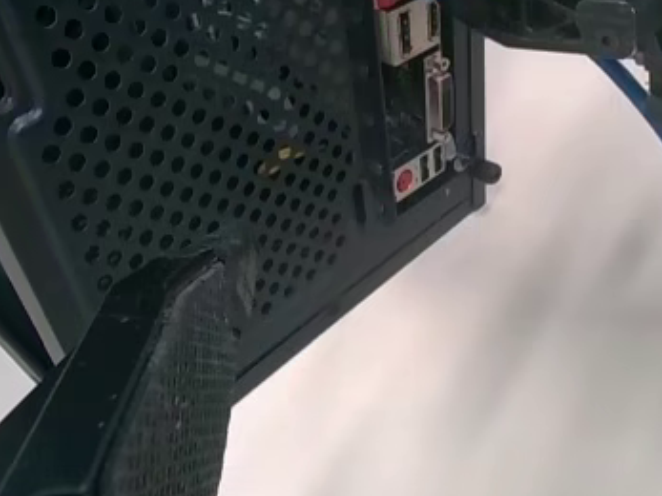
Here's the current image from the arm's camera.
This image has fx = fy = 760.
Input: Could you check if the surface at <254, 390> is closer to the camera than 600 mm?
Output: Yes.
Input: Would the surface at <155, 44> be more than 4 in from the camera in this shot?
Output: Yes.
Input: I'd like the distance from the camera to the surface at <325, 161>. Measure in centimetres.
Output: Around 25.1 cm.
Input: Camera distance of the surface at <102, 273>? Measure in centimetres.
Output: Around 21.1 cm.
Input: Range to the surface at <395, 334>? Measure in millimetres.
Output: Around 284 mm.
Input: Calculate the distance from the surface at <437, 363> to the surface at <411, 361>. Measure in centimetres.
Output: Around 1.0 cm.
